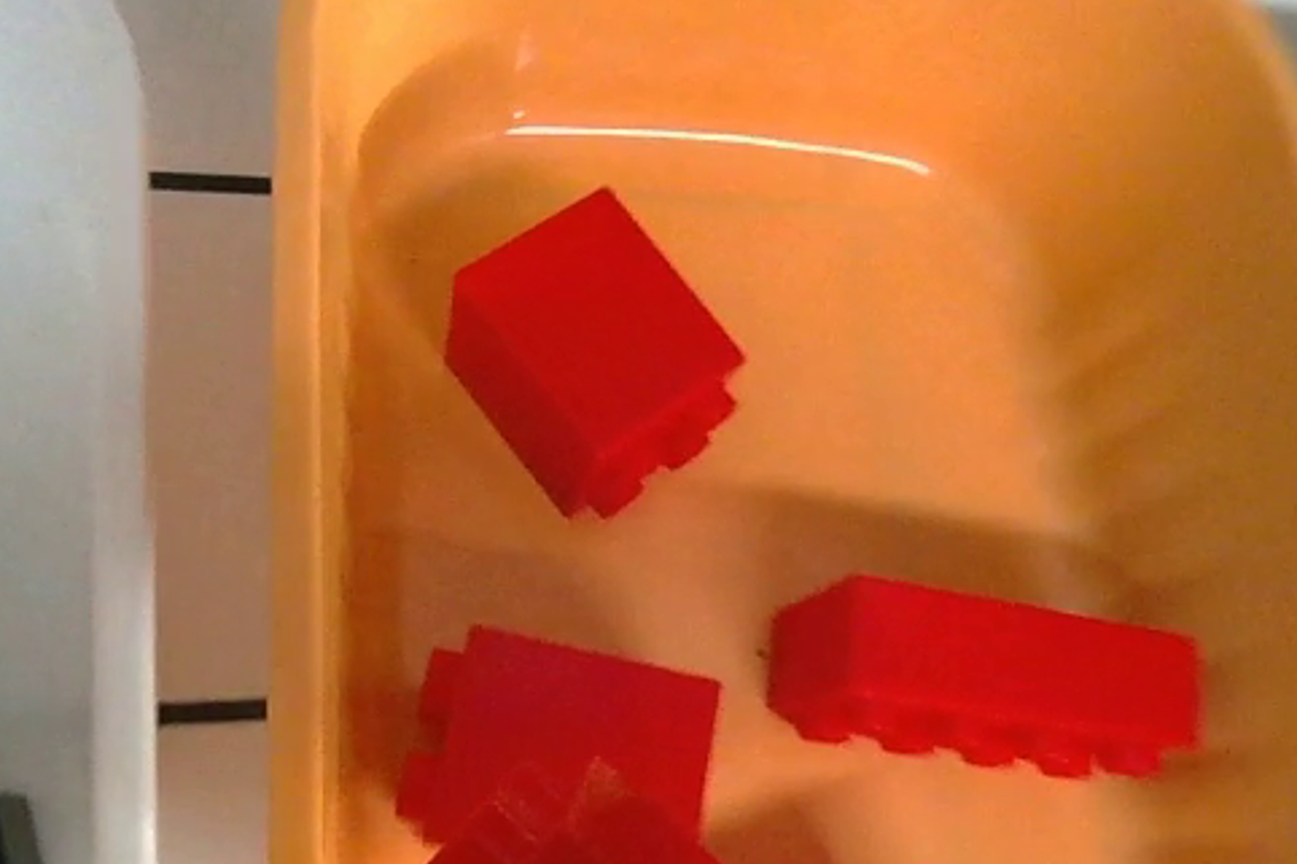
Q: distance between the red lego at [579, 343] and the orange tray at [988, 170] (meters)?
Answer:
0.11 m
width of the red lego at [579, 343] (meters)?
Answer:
0.04 m
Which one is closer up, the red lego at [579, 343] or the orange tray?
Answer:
The red lego
